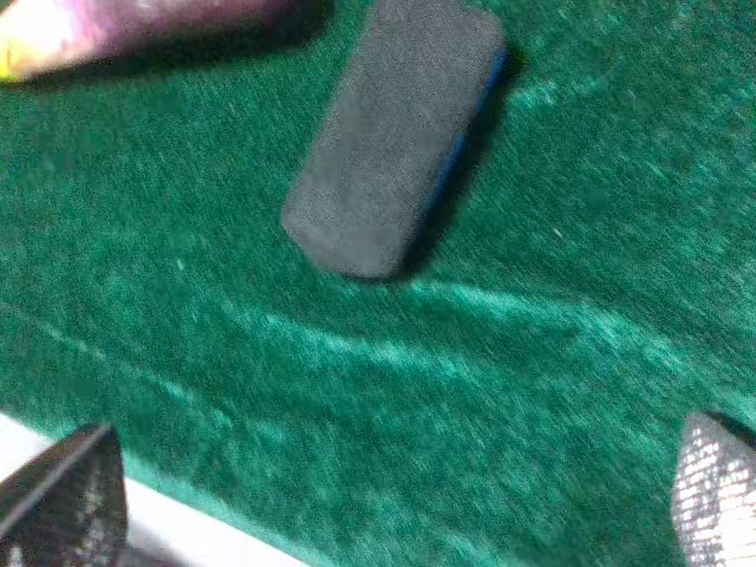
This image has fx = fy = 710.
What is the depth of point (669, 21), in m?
0.278
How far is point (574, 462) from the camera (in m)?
0.319
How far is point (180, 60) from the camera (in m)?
0.321
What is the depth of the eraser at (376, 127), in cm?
28.3
